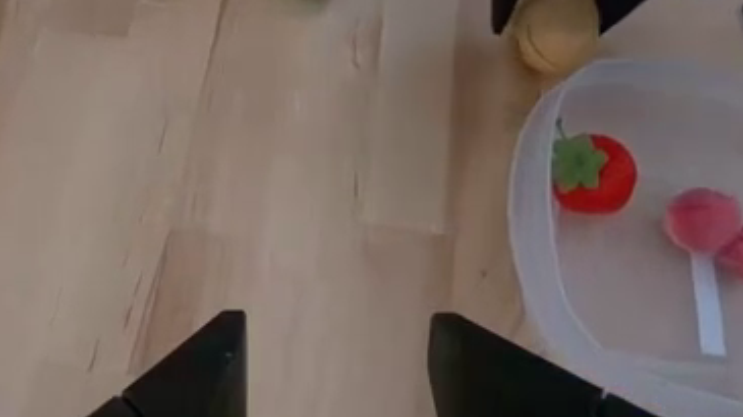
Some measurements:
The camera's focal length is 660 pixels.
Turning the camera which way, right or left, would fail to move the red strawberry at 595,173 toward the centre of the frame?
A: left
B: right
A
If the left half of the photo were blacked out, could you still see the red strawberry at 595,173?
A: no
B: yes
B
